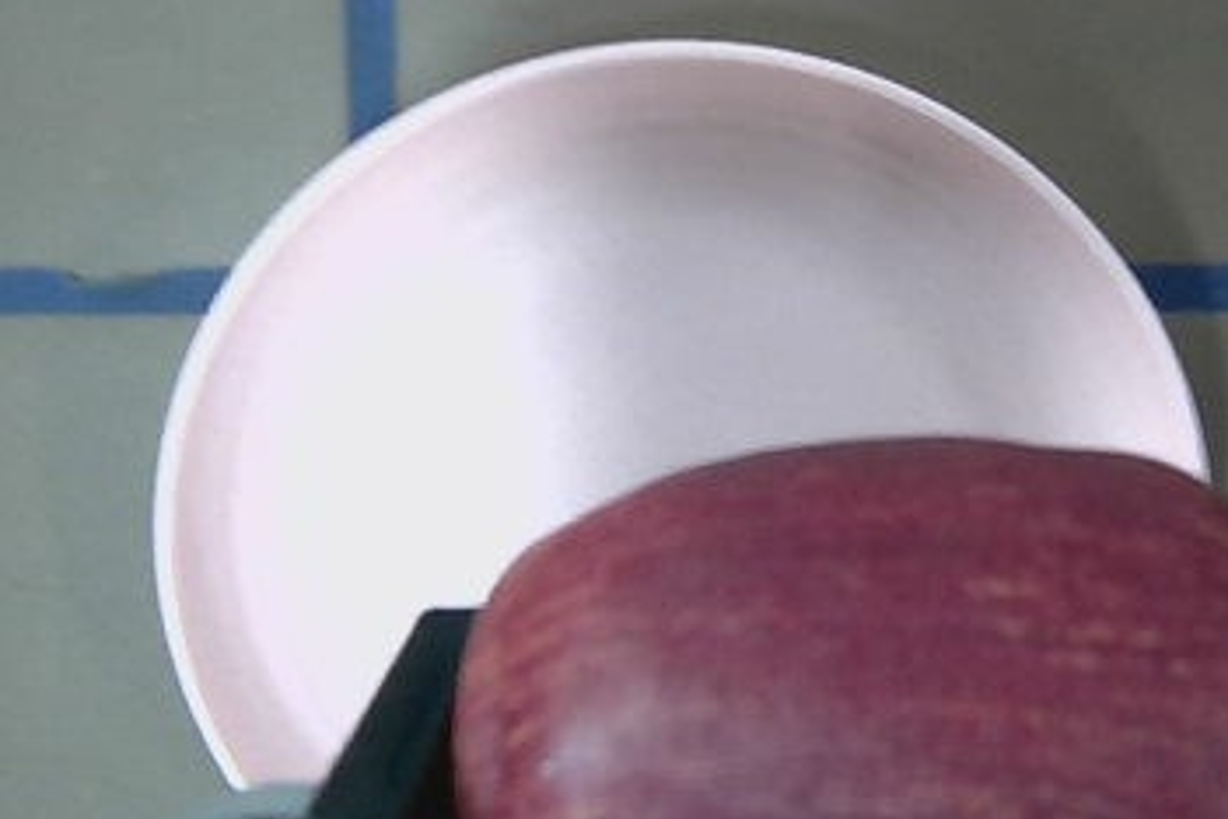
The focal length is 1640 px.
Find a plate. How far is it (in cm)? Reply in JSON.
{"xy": [614, 267], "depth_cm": 31.4}
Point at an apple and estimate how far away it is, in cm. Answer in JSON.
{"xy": [900, 775], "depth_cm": 10.5}
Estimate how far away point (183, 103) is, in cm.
31.7
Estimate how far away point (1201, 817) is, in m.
0.106
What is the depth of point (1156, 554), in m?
0.118
